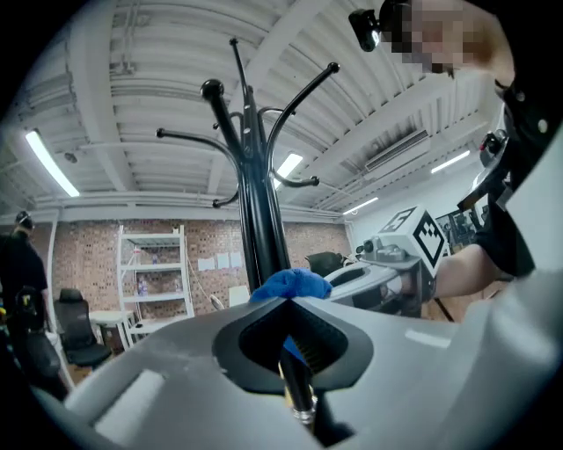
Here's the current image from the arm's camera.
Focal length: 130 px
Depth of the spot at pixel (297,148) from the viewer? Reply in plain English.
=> The z-distance from the camera to the spot at pixel (297,148) is 6.6 ft.
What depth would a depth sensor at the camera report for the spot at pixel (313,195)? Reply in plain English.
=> The distance between the lens and the spot at pixel (313,195) is 12.1 ft.
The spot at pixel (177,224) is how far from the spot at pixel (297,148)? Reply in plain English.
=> The distance of the spot at pixel (297,148) from the spot at pixel (177,224) is about 8.6 ft.
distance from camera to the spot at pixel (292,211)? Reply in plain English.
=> The z-distance from the camera to the spot at pixel (292,211) is 11.6 ft.
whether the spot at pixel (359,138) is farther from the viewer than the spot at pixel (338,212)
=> nope
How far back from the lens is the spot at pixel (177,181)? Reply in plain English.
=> Seen from the camera, the spot at pixel (177,181) lies at a depth of 6.6 ft.
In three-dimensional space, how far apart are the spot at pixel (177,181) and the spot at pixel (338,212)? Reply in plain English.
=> The Euclidean distance from the spot at pixel (177,181) to the spot at pixel (338,212) measures 15.5 ft.
